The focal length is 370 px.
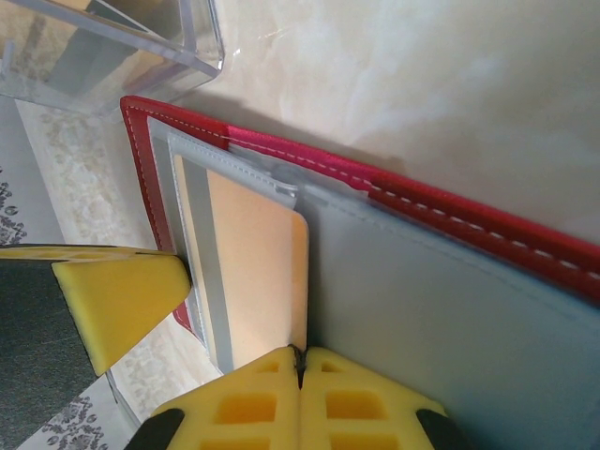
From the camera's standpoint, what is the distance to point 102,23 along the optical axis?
0.077 metres

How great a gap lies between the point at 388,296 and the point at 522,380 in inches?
0.92

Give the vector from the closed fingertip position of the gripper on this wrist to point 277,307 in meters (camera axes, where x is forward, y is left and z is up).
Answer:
(-0.003, 0.006, 0.016)

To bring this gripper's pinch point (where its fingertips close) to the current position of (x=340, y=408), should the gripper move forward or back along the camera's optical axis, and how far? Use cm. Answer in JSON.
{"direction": "back", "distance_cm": 2.2}

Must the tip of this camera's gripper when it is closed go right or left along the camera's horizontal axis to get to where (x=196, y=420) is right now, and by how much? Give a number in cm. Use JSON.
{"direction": "left", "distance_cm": 1.8}

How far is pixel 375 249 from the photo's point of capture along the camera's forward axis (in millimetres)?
65

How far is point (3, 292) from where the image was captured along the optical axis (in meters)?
0.097

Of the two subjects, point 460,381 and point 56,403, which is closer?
point 460,381

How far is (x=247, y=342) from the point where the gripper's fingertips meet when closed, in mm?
24

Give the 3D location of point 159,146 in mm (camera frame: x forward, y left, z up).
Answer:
(116, 44, 26)

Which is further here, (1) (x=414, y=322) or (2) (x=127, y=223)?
(2) (x=127, y=223)

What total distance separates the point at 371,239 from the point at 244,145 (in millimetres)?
40

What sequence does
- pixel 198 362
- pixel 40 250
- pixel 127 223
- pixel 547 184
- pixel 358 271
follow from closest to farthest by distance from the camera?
pixel 547 184
pixel 358 271
pixel 40 250
pixel 198 362
pixel 127 223

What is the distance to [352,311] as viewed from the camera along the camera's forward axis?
2.95 inches

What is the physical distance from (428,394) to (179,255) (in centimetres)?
9.7

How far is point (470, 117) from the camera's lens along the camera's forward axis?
5.2 centimetres

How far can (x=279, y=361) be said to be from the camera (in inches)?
3.24

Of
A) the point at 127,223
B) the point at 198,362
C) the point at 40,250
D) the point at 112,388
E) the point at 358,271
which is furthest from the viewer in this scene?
the point at 112,388

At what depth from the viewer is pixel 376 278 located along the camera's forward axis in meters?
0.067

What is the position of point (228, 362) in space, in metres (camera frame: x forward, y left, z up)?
(0.129, 0.025, -0.047)

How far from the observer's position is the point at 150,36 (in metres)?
0.085

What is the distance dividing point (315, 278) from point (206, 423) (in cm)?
3.5

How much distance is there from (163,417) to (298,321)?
34 millimetres

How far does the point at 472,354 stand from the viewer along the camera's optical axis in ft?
0.189

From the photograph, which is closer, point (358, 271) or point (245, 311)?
point (358, 271)

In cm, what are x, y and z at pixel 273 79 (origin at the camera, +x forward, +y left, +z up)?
(8.1, 0.6, 3.3)

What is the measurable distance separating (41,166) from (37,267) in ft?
1.383
